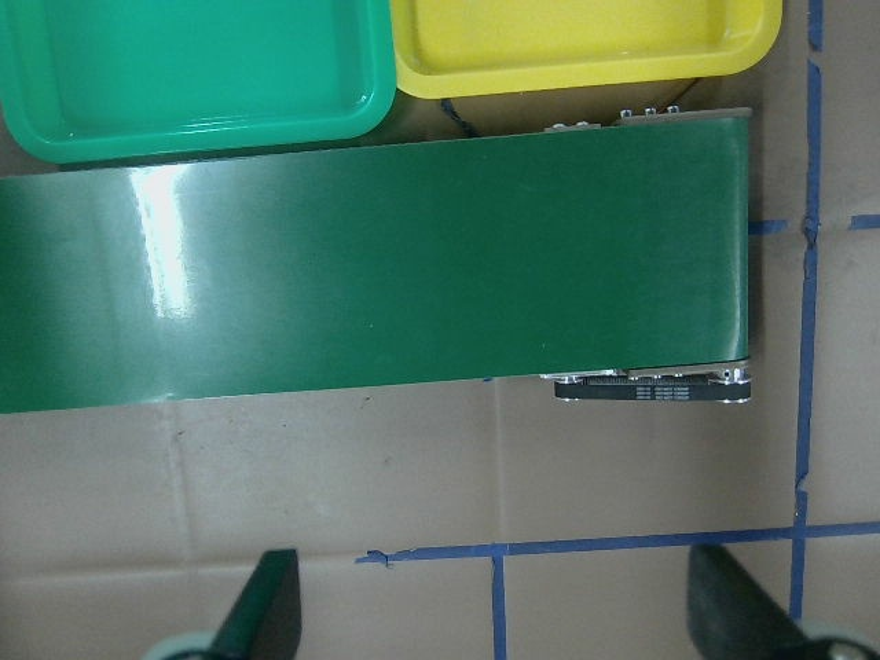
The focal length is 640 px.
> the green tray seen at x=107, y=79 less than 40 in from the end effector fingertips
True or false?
true
